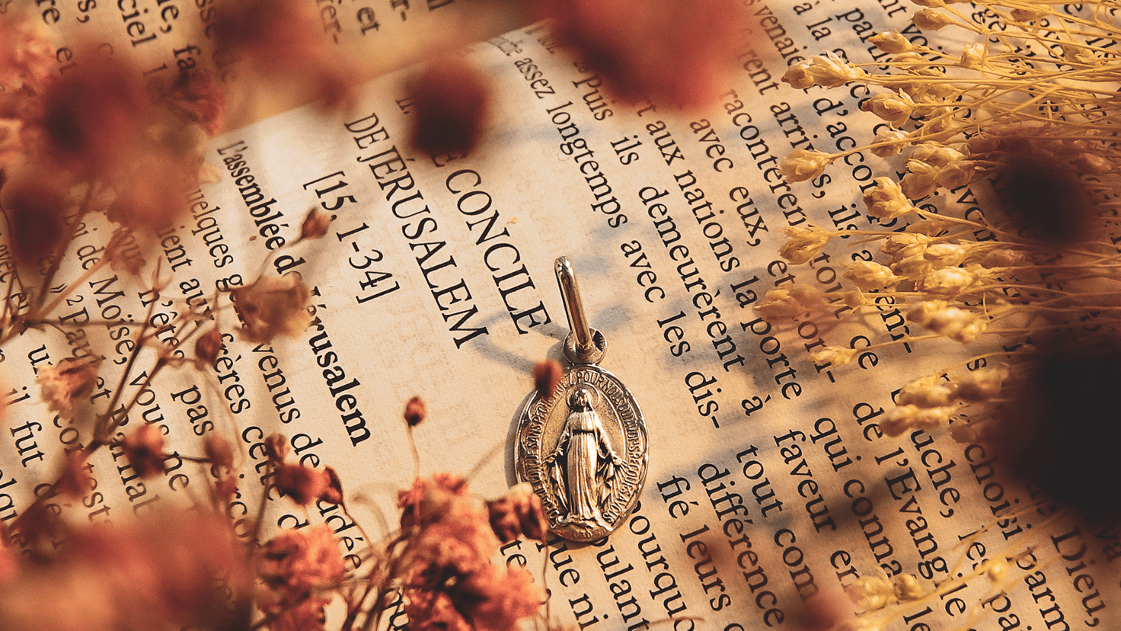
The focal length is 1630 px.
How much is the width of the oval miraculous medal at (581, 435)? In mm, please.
Around 11 mm across.
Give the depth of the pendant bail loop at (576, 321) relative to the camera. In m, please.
Close to 0.14 m.
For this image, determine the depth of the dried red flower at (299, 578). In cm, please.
The dried red flower at (299, 578) sits about 13 cm away.
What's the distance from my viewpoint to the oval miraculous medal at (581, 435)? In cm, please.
It's 13 cm away.
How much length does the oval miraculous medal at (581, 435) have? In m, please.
0.02 m or so.
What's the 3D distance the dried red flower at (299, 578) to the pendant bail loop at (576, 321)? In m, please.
Straight line: 0.03 m.
